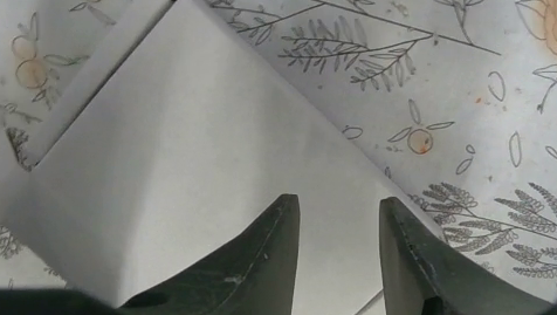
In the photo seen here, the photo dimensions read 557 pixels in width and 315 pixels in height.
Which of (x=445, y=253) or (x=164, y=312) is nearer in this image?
(x=164, y=312)

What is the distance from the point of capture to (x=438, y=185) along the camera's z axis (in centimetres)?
18.6

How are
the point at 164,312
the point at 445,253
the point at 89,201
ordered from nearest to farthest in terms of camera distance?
the point at 164,312 < the point at 445,253 < the point at 89,201

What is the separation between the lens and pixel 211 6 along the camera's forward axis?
7.31 inches

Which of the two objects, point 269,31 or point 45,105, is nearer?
point 269,31

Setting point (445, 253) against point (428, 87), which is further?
point (428, 87)

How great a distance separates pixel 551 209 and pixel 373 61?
0.087 meters

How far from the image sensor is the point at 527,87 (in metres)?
0.170

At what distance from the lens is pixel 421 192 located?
18.8 centimetres

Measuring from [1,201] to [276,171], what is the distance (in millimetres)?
112

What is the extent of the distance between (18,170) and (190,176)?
74mm

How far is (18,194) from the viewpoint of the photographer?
213 millimetres

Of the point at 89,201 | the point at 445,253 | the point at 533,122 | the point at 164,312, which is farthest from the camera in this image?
the point at 89,201

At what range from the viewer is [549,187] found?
0.584ft

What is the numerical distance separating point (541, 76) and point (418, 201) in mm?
64

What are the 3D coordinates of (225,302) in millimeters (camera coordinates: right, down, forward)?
(-7, 20, 73)

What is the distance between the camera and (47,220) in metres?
0.213

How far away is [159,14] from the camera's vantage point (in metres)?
0.183

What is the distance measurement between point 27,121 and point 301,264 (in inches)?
4.84

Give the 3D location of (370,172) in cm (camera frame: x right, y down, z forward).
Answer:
(3.4, 0.6, 18.3)

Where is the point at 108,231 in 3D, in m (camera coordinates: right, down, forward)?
(-0.065, 0.028, 0.205)

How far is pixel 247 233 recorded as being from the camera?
111 millimetres
